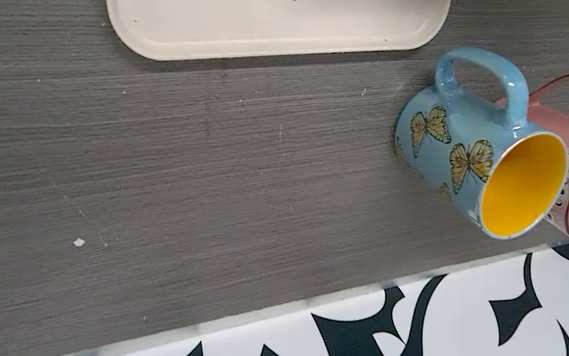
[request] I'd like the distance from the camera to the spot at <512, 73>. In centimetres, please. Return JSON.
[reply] {"result_cm": 29.3}
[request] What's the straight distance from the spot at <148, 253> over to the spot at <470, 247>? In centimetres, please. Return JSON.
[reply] {"result_cm": 37.3}
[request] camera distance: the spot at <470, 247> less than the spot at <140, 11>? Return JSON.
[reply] {"result": false}
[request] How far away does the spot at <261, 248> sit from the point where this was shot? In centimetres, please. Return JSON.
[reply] {"result_cm": 41.3}
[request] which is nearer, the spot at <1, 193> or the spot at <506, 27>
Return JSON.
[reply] {"result": "spot at <1, 193>"}
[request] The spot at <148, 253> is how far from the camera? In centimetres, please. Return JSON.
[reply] {"result_cm": 37.3}
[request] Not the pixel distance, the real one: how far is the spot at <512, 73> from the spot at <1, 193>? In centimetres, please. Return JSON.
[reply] {"result_cm": 37.3}
